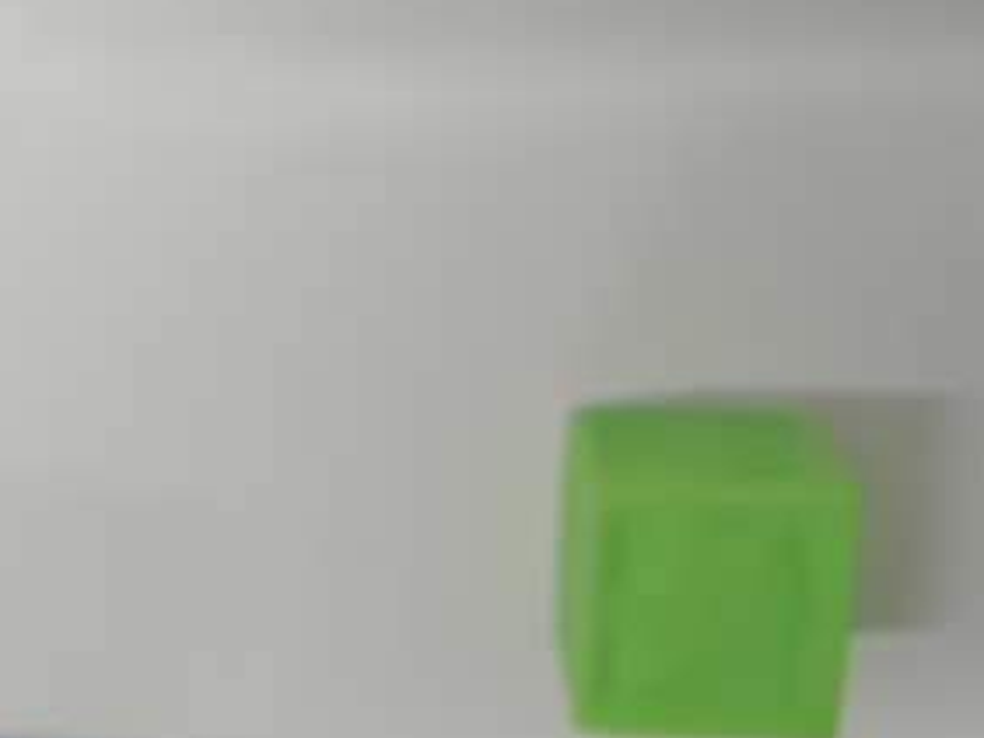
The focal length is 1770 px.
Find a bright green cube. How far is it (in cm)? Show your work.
Location: (709, 512)
Endpoints: (702, 737), (714, 408)
Span in the image = sqrt((714 - 702)^2 + (737 - 408)^2) = 329 px
Physical span: about 7.1 cm
Depth = focal length * physical span / span in the image = 1770 * 7.1 / 329 = 38.2 cm
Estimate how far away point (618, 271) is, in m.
0.386
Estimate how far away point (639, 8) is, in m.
0.371
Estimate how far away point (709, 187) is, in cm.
38.1
